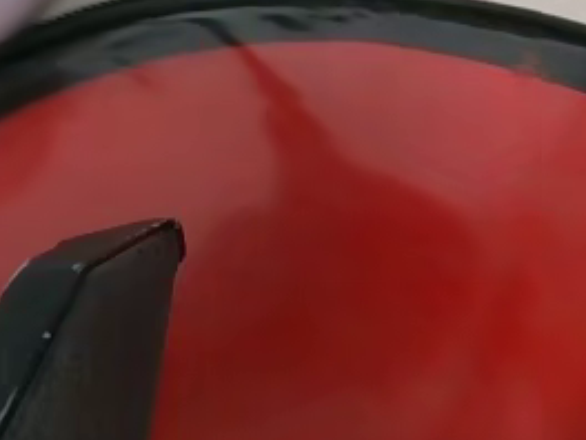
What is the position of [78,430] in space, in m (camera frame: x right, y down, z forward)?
(-0.017, 0.017, 0.074)

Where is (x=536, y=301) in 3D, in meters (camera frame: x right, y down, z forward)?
(0.031, 0.010, 0.109)

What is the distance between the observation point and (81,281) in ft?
0.255

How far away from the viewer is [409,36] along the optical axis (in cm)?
14.9

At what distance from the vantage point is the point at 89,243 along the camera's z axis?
0.289 feet

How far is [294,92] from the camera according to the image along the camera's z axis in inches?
5.46

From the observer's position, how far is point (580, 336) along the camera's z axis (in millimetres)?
105

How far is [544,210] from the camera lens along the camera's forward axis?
11.9 centimetres

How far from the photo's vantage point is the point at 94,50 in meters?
0.152

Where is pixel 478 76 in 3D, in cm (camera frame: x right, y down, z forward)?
(3.0, -2.3, 13.9)

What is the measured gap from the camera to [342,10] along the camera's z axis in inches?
6.09

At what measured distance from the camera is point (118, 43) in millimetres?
151
